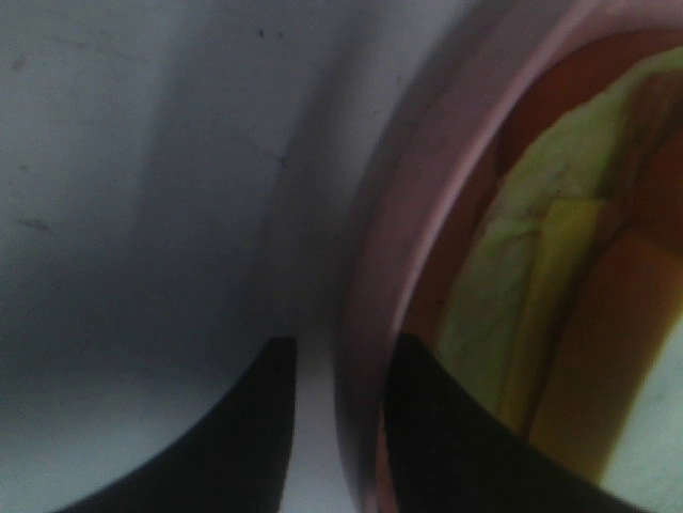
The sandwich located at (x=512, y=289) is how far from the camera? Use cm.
11.1 centimetres

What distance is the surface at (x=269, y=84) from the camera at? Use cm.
10.2 centimetres

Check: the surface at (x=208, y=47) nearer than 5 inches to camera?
Yes

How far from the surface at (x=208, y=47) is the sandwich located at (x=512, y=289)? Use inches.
3.0 inches

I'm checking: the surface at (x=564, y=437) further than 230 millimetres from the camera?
No

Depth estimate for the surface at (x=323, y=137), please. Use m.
0.112 metres

